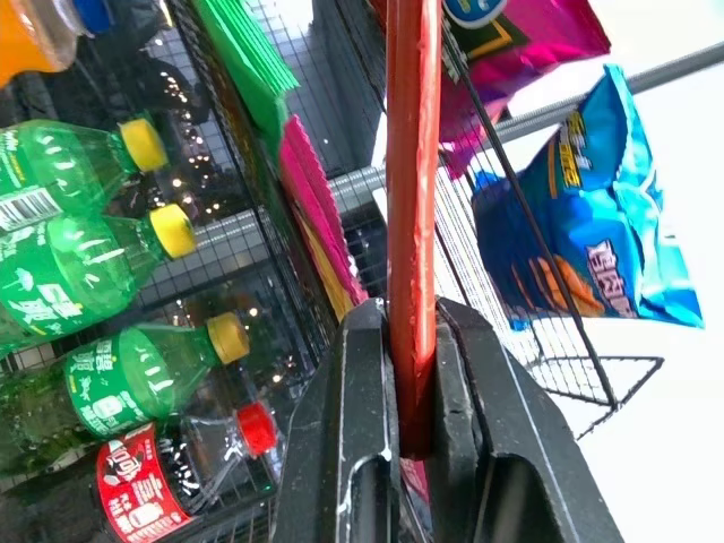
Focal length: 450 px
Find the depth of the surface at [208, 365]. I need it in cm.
The surface at [208, 365] sits about 28.8 cm away.
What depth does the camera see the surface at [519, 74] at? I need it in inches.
The camera is 10.5 in from the surface at [519, 74].
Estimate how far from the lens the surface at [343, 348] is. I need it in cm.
Close to 7.3 cm.
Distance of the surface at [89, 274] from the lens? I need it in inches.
Looks like 9.7 in.
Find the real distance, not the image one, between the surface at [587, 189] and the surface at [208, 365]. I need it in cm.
They're about 25.6 cm apart.
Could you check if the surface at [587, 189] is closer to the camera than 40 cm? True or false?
true
